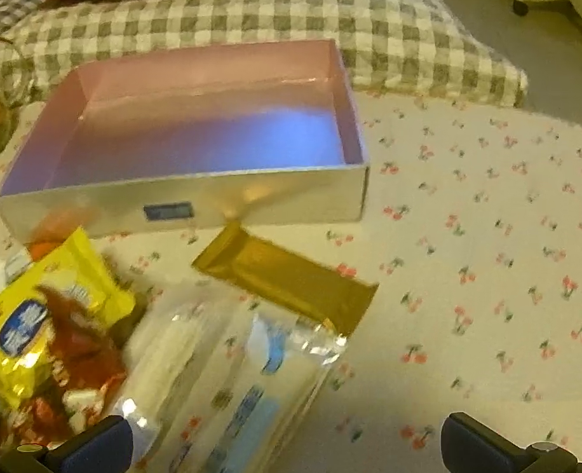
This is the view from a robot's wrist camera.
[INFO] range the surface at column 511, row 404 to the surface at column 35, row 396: 24.8 cm
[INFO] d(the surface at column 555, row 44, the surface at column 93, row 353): 171.5 cm
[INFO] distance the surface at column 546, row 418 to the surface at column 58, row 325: 24.9 cm
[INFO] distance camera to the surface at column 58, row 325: 19.1 cm
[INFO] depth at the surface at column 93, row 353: 20.0 cm
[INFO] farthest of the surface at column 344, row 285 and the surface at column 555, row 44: the surface at column 555, row 44
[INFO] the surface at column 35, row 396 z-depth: 20.4 cm
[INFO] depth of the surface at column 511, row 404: 22.0 cm
